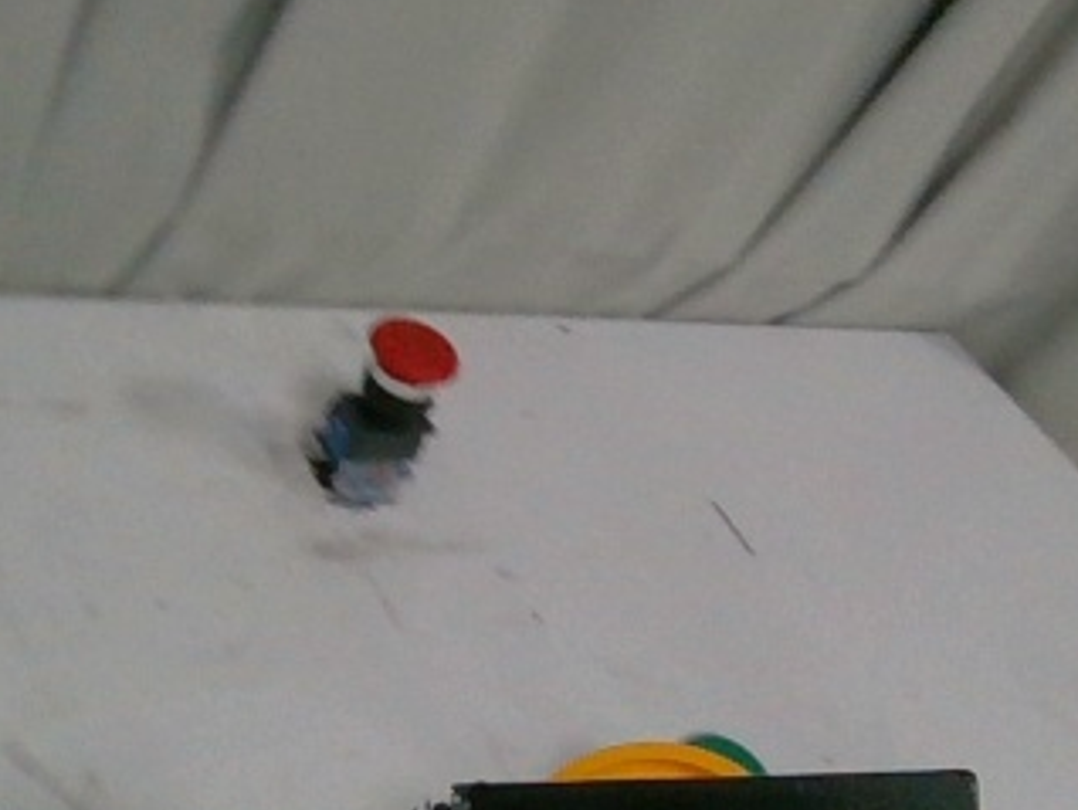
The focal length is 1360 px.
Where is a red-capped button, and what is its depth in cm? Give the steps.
Pixel: (411, 350)
Edges: (371, 332), (456, 374)
Size in the image = √((456 − 371)² + (374 − 332)²) = 95 px
Real size ≈ 3.7 cm
Depth = focal length × real size / size in the image = 1360 × 3.7 / 95 = 53.0 cm
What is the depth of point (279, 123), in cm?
53.1
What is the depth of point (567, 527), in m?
0.621
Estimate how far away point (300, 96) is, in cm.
52.2
